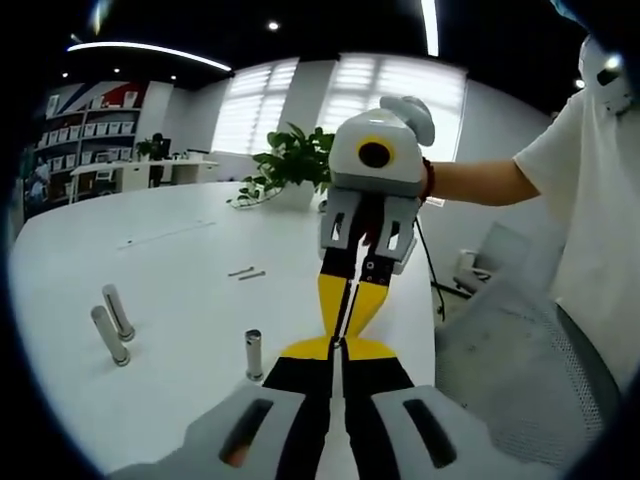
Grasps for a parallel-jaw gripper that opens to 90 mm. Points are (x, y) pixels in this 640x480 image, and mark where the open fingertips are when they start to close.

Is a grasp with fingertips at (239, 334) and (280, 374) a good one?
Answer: Yes

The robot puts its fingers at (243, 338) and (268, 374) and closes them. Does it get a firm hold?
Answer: Yes

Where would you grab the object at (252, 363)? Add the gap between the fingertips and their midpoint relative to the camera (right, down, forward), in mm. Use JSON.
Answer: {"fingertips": [[240, 339], [267, 375]], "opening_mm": 48, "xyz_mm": [-73, 101, 160]}

